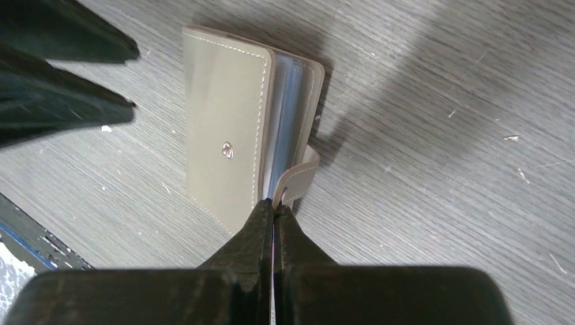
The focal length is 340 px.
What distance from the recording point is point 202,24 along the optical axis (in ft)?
0.603

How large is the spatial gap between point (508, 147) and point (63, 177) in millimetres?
345

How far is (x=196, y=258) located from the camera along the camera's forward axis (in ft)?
0.900

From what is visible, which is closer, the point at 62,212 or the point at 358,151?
the point at 358,151

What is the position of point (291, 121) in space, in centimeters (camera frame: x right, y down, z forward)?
(0.2, -1.9, 15.8)

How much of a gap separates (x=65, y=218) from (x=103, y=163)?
0.384 ft

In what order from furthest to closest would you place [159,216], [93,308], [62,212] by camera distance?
[62,212] > [159,216] > [93,308]

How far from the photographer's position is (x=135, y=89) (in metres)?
0.225

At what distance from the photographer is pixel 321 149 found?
185 mm

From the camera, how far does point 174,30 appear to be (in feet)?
0.632

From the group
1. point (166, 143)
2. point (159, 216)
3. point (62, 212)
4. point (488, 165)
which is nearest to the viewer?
point (488, 165)

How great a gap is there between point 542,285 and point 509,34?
0.394 feet

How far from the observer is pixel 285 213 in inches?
5.04

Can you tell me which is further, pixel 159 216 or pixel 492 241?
pixel 159 216

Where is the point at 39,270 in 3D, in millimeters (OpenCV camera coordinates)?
(-315, 138, 420)

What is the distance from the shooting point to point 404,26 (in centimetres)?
14.4

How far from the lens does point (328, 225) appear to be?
20.4cm

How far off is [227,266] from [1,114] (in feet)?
0.399

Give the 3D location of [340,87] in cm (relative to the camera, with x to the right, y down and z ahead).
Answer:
(2.6, -3.6, 16.6)

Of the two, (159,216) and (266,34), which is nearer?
(266,34)

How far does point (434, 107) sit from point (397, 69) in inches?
0.91

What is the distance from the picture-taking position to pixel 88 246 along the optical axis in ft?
1.138

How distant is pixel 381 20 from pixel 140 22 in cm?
13.9
